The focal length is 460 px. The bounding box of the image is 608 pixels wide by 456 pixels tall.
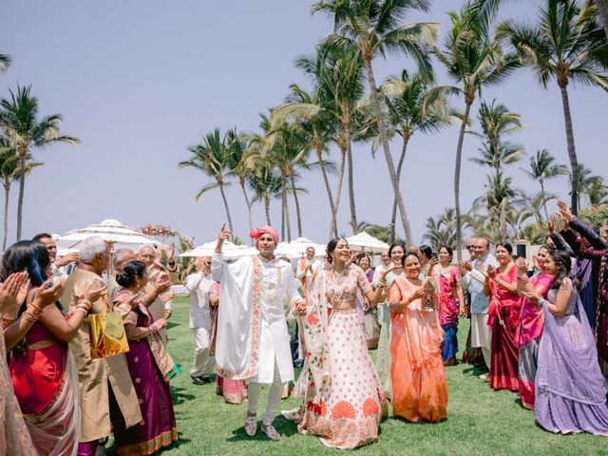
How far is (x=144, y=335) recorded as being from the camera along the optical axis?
436 centimetres

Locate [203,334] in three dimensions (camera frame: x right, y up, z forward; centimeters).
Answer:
(-168, -179, 769)

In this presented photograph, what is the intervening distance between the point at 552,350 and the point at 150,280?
4882mm

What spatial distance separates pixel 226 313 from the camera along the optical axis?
495 centimetres

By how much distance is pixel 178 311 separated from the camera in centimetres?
1983

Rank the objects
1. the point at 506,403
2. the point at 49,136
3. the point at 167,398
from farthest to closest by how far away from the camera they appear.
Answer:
the point at 49,136 > the point at 506,403 > the point at 167,398

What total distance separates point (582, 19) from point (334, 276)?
545 inches

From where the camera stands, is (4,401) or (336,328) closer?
(4,401)

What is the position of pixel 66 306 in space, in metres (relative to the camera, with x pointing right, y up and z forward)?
(-2.14, -0.71, 4.14)

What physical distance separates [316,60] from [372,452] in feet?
70.9

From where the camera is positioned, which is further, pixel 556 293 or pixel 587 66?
pixel 587 66

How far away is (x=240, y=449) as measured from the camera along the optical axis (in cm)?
447

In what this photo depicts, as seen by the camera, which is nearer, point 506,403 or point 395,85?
point 506,403

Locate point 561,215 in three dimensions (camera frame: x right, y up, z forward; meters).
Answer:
(2.91, 0.14, 5.16)

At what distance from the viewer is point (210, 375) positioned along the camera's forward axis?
764cm

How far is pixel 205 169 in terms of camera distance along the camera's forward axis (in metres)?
39.7

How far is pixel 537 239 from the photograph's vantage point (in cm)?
4178

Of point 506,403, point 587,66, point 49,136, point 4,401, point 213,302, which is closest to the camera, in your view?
point 4,401

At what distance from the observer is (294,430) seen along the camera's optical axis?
4992mm

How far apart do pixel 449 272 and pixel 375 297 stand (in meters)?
3.82

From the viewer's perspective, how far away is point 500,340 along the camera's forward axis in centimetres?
659

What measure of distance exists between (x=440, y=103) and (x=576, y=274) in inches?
602

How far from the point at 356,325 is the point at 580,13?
1415 centimetres
